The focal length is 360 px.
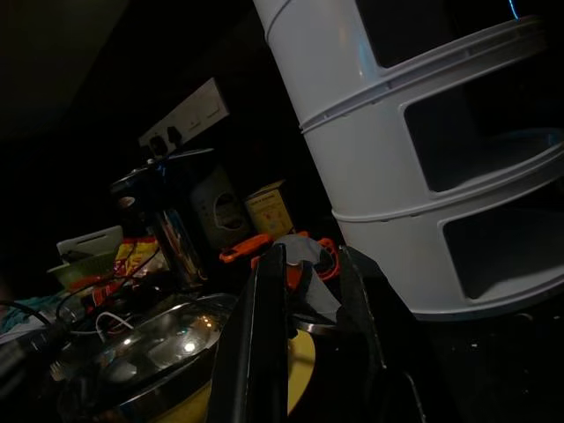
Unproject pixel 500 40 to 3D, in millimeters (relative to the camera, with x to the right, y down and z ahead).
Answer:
(162, -122, 269)

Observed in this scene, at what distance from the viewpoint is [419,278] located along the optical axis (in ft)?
1.047

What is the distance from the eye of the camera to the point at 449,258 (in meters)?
0.301

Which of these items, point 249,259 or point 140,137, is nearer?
point 249,259

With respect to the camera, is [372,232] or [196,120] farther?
[196,120]

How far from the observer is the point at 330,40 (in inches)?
11.64

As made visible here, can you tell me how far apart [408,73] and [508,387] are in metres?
0.227

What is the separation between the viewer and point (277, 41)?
35.3 centimetres

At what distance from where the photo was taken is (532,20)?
0.923ft

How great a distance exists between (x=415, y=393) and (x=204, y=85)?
2.531ft

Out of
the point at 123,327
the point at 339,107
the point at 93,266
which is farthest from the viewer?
the point at 93,266

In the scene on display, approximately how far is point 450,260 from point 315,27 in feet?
0.739

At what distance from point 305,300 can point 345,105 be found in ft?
0.765

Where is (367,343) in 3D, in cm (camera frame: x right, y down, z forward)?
(1.8, 2.9, 7.4)

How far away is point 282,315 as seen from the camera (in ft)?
0.252

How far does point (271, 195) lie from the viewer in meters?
0.635

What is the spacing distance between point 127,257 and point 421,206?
76.1 centimetres

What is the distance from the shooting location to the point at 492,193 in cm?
28.4

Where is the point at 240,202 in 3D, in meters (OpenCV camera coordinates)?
(-0.076, -0.004, 0.644)

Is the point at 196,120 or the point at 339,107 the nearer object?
the point at 339,107

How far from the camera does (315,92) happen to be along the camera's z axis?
0.332 m

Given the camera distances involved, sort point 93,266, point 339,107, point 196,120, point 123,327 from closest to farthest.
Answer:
point 339,107 < point 123,327 < point 196,120 < point 93,266

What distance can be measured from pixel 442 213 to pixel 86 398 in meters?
0.328
